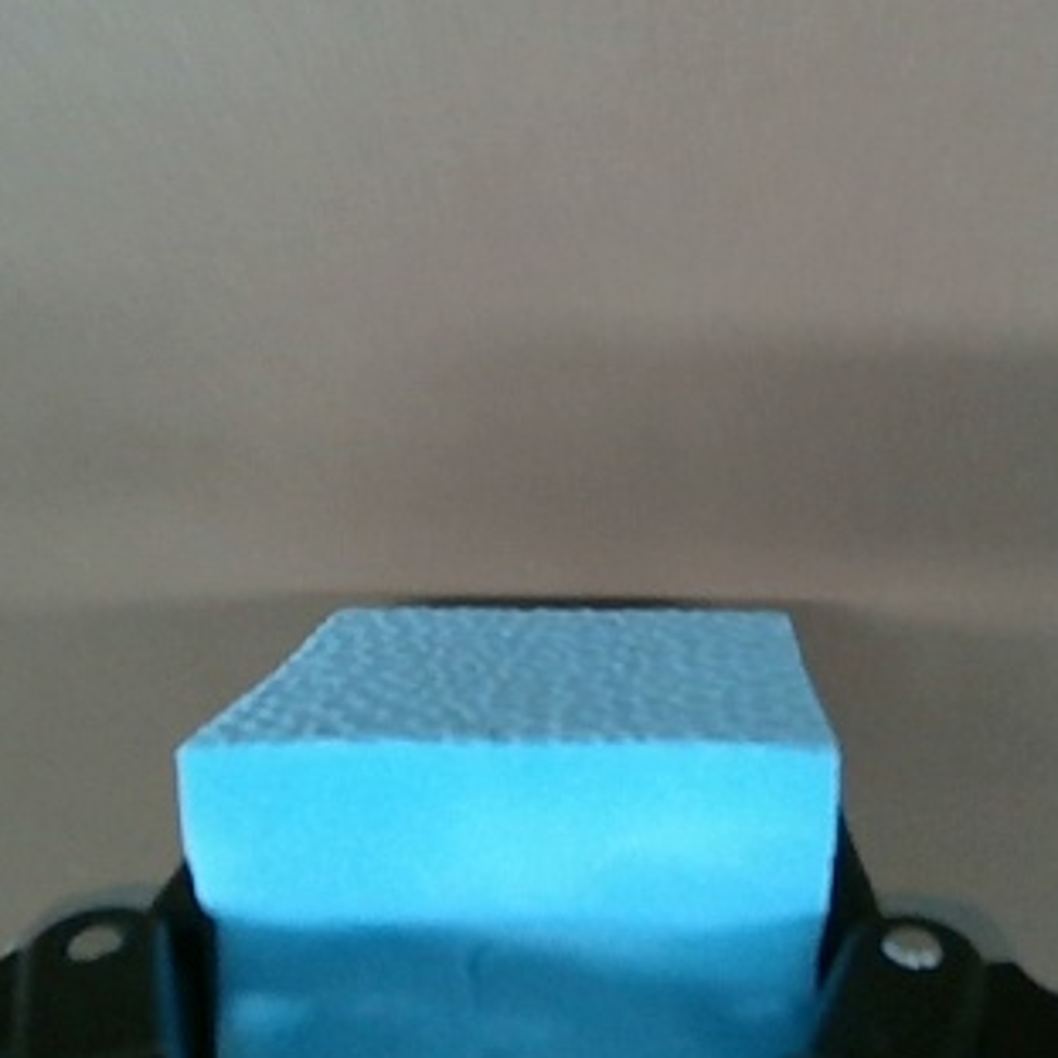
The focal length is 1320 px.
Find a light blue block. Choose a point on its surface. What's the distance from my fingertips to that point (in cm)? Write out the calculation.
Where the fingertips would meet: at (551, 824), depth ≈ 16.4 cm
Light blue block: at (511, 852), depth ≈ 11.9 cm
Forward = object depth - fingertip depth = 11.9 - 16.4 = -4.5 cm
Right of the fingertips ≈ -0.1 cm
Down from the fingertips ≈ -1.4 cm
Distance = sqrt(forward^2 + right^2 + down^2) = sqrt((-4.5)^2 + (-0.1)^2 + (-1.4)^2) = 4.7 cm
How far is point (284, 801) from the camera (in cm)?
11.9
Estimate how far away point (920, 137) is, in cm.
17.5
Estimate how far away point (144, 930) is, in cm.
11.8
